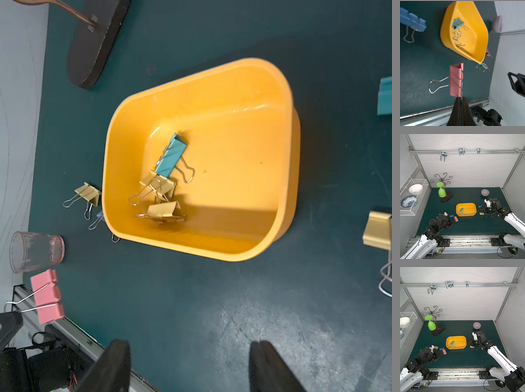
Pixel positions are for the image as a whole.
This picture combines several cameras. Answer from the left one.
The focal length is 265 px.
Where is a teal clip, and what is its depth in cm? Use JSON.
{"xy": [170, 155], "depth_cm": 34.4}
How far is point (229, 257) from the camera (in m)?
0.22
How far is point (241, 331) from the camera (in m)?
0.28
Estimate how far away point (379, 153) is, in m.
0.22
